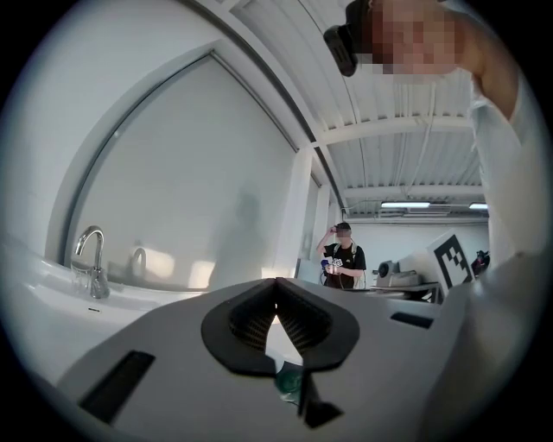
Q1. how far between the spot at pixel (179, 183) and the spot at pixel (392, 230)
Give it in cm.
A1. The distance is about 489.4 cm.

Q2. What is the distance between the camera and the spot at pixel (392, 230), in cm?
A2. Close to 312.9 cm.

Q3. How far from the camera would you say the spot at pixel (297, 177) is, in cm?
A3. Maybe 162.4 cm.

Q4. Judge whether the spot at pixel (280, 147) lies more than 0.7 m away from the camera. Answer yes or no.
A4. yes

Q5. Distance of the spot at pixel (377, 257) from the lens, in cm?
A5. The depth is 313.2 cm.

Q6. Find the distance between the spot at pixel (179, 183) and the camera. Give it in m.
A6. It's 0.639 m away.

